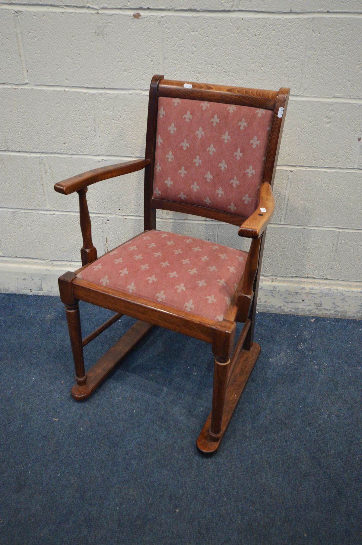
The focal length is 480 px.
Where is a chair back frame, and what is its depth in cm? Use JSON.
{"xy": [209, 96], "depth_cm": 162.1}
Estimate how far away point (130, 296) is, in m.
1.507
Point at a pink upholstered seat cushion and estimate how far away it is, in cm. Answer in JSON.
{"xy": [172, 272], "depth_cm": 153.8}
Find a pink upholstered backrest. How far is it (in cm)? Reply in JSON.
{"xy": [211, 153], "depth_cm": 165.9}
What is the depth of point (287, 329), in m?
2.185
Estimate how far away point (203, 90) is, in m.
1.624
